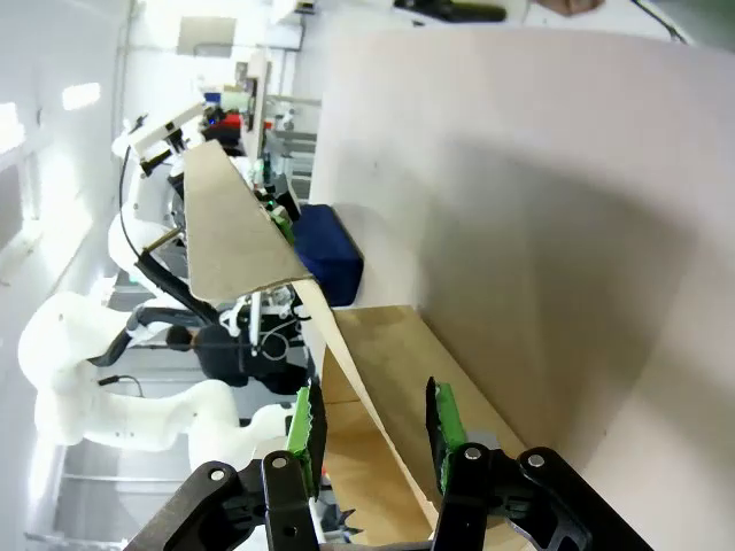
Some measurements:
Query: How far into the scene is the surface at (123, 59), counting from the camera?
[A] 4236mm [B] 7824mm
Result: A
Query: How far does the surface at (694, 105) lie from the point of view of this shot?
[A] 142mm [B] 89mm [C] 55mm
Result: A
Query: Is the surface at (572, 411) nearer the camera than the surface at (648, 106), or is it the reverse?
[A] the surface at (572, 411) [B] the surface at (648, 106)
Result: B
Query: Depth to the surface at (688, 327), please.
[A] 158mm [B] 279mm
Result: A
Query: Say whether the surface at (378, 277) sits closer to the lens than the surface at (595, 409) does.
[A] No [B] Yes
Result: A
Query: Work out how far the surface at (648, 106) is from the surface at (378, 277).
[A] 384mm [B] 191mm
Result: A
